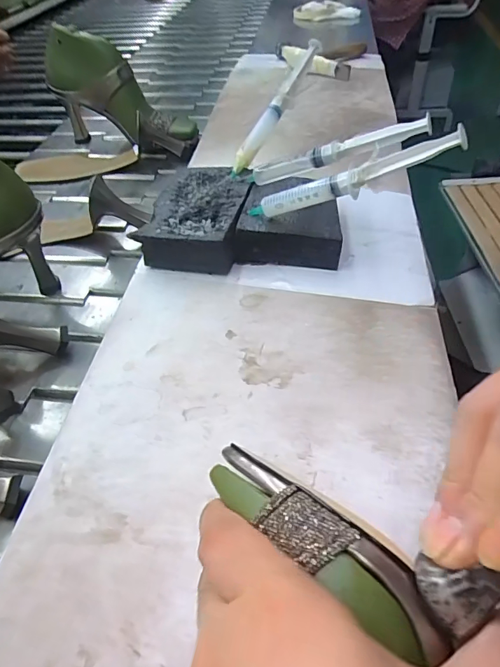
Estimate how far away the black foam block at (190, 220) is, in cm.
41.3
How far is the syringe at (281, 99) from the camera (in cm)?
44.9
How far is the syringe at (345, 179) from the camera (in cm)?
33.1
